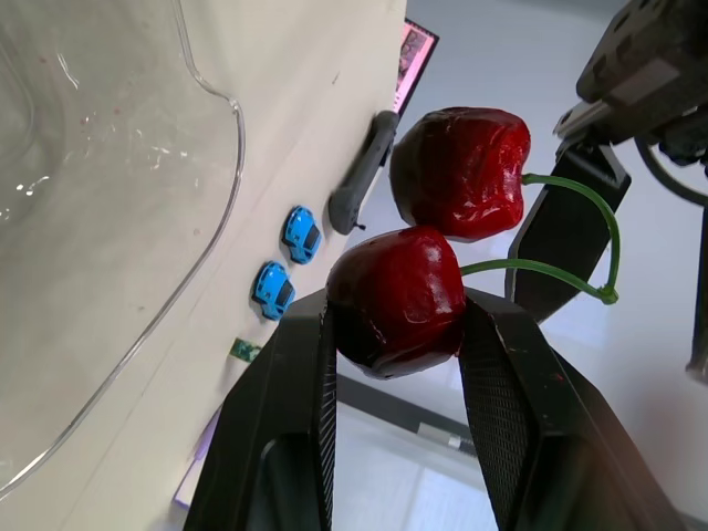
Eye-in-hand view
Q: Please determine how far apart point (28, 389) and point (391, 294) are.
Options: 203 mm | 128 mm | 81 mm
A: 203 mm
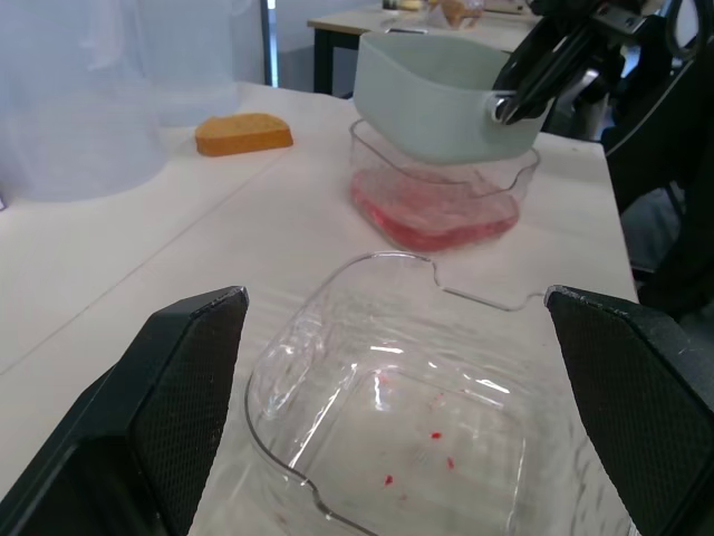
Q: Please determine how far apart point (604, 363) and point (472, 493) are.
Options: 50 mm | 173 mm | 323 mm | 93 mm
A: 173 mm
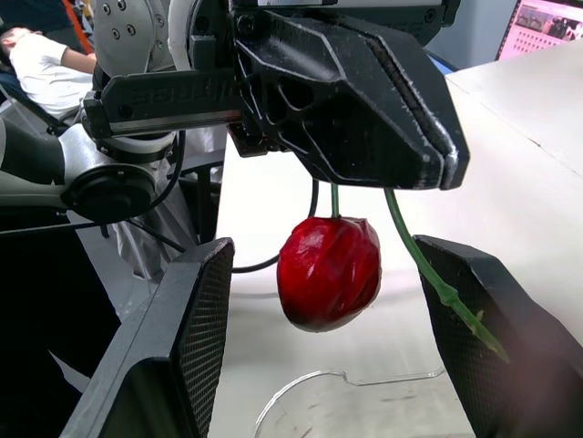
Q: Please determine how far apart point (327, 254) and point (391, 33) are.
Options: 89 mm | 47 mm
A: 47 mm
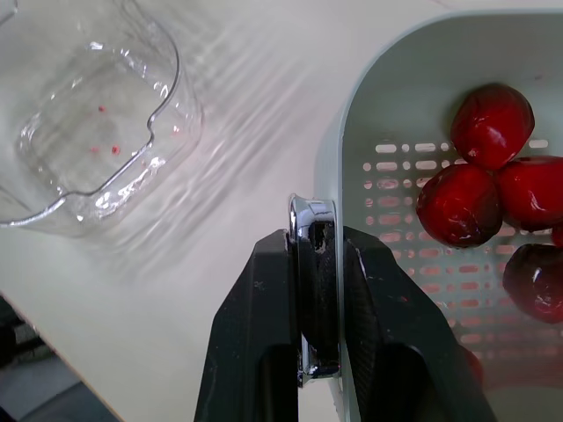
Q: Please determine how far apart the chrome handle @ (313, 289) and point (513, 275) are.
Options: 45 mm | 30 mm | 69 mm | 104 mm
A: 104 mm
